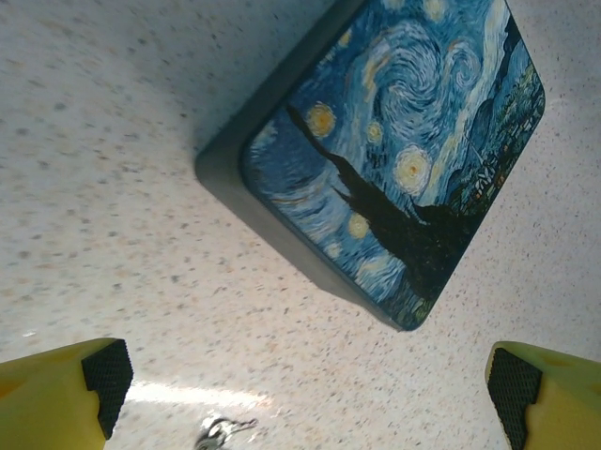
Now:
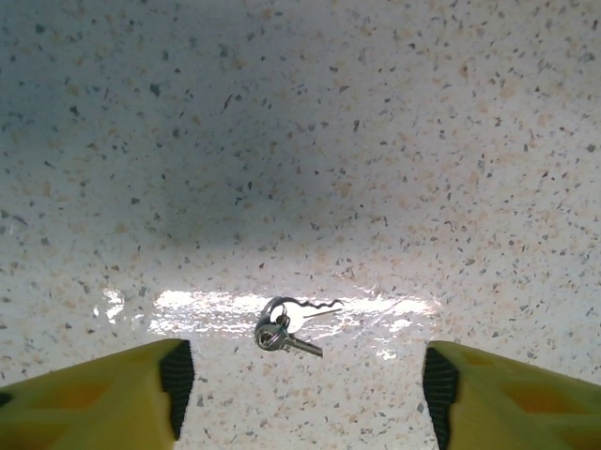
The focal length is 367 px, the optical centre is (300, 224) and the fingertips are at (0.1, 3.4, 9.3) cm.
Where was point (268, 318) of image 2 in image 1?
[207, 434]
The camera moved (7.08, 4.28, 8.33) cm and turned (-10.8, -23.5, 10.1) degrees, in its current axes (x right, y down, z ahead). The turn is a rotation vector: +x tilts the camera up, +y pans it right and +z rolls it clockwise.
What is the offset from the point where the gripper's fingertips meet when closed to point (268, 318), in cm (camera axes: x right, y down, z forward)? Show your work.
Same point in image 1: (207, 434)
Lens distortion: small
Corrected for the turn = (207, 434) rotated by (10.8, 23.5, -10.1) degrees = (390, 349)
Disparity in x = 390 - 268 = 122 px
Pixels from centre = 390 - 300 = 90 px
Depth = (focal length * move right - pixels from centre * move ahead) / disparity = (367 * 7.08 - 90 * 8.33) / 122 = (2598.36 - 749.7) / 122 = 1848.66 / 122 = 15.2 cm
Right of the camera = (x - centre x) * depth / focal length = (268 - 300) * 15.2 / 367 = -1.3 cm
Down from the camera = (y - centre y) * depth / focal length = (318 - 224) * 15.2 / 367 = 3.9 cm
From the fingertips = (right, down, depth) - fingertips = (-1.3, 3.9, 15.2) - (0.1, 3.4, 9.3) = (-1.4, 0.5, 5.9) cm
Would the fingertips close on that exact spot? no
